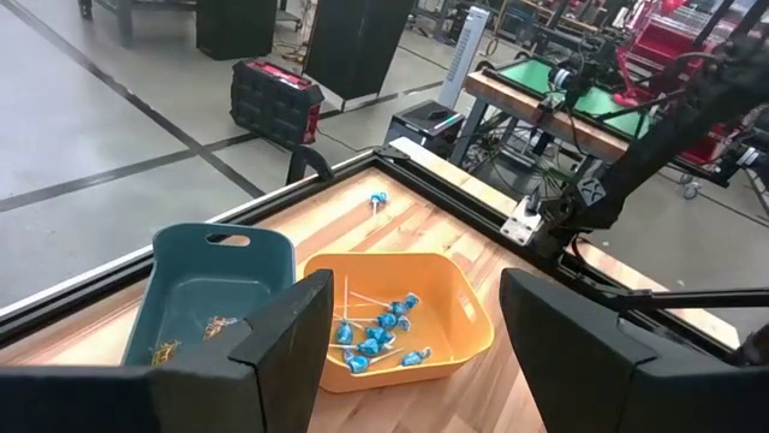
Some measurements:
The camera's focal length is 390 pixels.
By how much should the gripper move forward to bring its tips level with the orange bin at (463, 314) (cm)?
Approx. 31.4cm.
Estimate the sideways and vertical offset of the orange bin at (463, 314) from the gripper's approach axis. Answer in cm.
Shift 8.3cm to the right and 21.7cm down.
